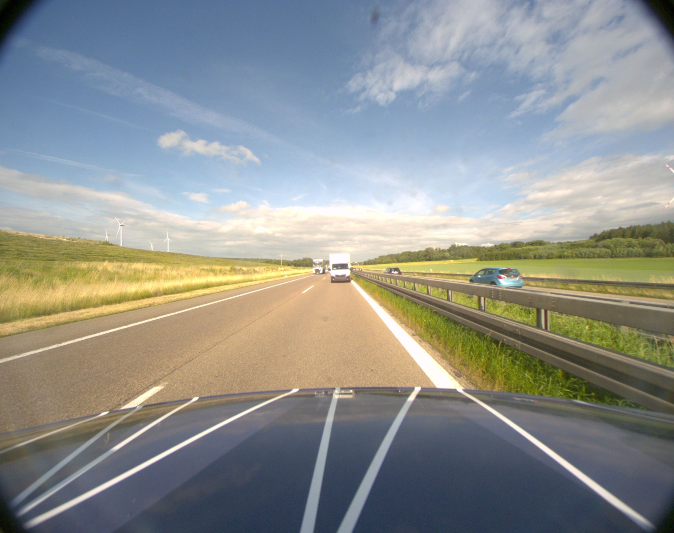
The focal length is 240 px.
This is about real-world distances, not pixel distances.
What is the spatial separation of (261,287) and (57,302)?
1253 cm

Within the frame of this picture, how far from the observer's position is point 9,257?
28.8 m

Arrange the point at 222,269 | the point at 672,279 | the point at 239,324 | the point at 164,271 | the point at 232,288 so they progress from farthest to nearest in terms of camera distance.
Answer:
the point at 222,269, the point at 164,271, the point at 232,288, the point at 672,279, the point at 239,324

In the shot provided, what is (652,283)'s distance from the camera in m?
12.7

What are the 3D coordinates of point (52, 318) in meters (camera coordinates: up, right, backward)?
(-2.05, -11.83, -9.81)

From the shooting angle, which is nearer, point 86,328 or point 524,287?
point 86,328

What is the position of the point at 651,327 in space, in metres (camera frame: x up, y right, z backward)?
(-0.82, 4.43, -3.34)

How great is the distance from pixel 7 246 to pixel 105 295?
137 ft

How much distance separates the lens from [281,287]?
2041 centimetres

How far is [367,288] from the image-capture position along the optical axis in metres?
17.1

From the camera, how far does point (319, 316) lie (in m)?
8.13

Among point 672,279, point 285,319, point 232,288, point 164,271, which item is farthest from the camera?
point 164,271

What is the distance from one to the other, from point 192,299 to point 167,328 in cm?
830

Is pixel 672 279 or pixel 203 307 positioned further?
pixel 672 279

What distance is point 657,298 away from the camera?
38.9 ft

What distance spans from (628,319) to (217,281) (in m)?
26.8

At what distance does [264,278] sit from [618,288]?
3787 centimetres

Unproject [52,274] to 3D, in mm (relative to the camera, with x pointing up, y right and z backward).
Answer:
(-546, -27205, -22549)

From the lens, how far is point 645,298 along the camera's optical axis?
12.2 m

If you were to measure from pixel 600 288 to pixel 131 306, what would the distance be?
27.4 m

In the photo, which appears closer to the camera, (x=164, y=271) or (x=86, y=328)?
(x=86, y=328)

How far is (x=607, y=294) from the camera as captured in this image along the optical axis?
13.9 metres

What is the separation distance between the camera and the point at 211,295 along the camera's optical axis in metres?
16.5
